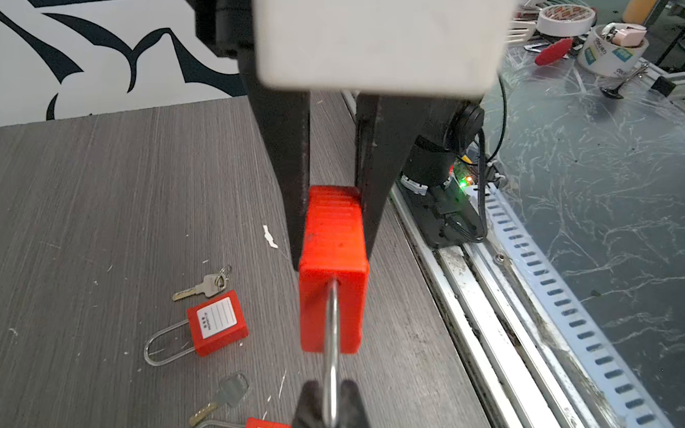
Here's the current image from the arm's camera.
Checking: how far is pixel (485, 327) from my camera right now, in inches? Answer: 13.2 in
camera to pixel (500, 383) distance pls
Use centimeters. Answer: 31.4 cm
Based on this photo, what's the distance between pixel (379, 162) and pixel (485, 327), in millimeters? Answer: 275 mm
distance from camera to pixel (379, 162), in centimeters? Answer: 11.9 cm
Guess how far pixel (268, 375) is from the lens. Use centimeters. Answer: 29.8 cm
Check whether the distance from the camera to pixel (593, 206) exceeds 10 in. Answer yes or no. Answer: yes
